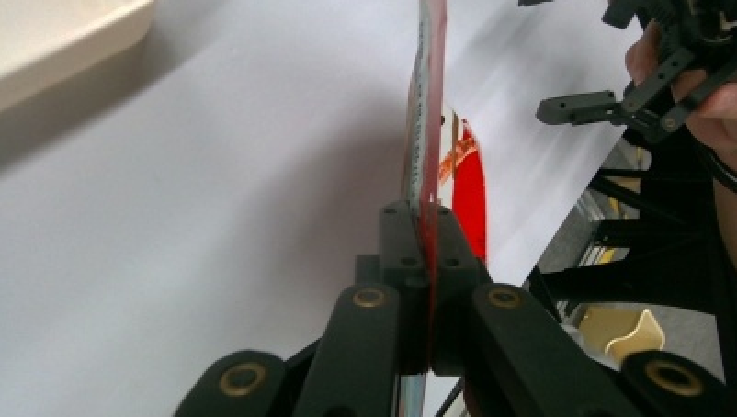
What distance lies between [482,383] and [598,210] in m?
1.737

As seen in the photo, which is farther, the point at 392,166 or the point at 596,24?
the point at 596,24

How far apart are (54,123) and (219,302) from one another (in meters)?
0.105

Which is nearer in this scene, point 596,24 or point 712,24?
point 712,24

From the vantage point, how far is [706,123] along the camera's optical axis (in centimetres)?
27.8

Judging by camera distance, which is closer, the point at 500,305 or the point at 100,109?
the point at 500,305

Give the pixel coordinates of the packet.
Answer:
[427,127]

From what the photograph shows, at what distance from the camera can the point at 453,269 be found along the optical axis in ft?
0.262

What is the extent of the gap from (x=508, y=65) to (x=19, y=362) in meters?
0.338

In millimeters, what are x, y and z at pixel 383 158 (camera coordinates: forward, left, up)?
(249, -9, 31)

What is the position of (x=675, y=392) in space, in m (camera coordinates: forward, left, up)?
(0.053, -0.041, -0.025)

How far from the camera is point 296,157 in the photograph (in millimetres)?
220

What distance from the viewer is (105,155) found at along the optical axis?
0.177 metres

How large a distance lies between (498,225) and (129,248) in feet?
0.772

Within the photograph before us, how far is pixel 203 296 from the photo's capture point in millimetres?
194

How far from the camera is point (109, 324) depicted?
17.5cm

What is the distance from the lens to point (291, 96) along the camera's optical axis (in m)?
0.221

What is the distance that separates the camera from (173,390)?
7.30 inches
